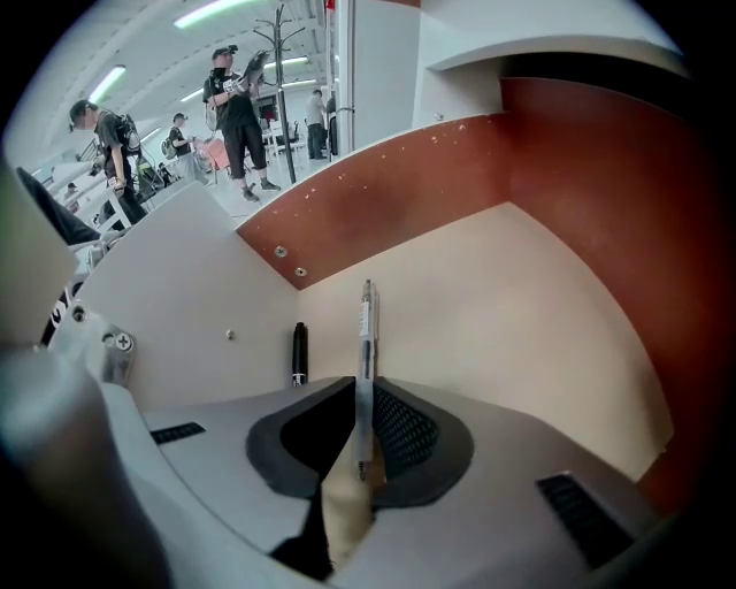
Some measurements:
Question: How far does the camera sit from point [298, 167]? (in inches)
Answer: I'd estimate 91.9 in.

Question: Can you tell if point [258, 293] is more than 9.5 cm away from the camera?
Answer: Yes.

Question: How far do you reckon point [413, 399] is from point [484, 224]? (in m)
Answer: About 0.168 m apart.

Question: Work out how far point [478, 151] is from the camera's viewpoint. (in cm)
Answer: 10.7 cm.

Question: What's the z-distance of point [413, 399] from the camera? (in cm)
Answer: Depth: 7.5 cm.

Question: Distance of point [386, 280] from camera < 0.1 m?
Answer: No.

